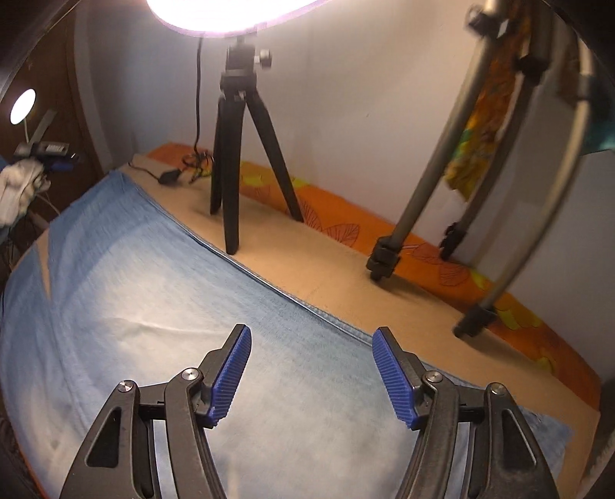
Say the depth of pixel (250,77). Answer in centimeters.
Answer:
About 14.8 cm.
Please report how much more distance separates the camera from pixel (124,259) than from pixel (309,464). Answer in centimeters.
Answer:
About 11.7 cm.
the depth at pixel (390,287)? Answer in centimeters.
Answer:
About 26.0 cm.
Which lies at a shorter distance from the camera: pixel (481,304) or pixel (294,244)?
Answer:
Pixel (481,304).
please estimate depth for pixel (308,376)
Answer in centimeters.
Answer:
About 19.1 cm.
Distance between pixel (294,244) and pixel (481,304) please
Answer in centimeters.
Answer:
About 22.4 cm.
Distance from pixel (308,376) to pixel (124,259)? Answer in centimeters.
Answer:
About 28.3 cm.
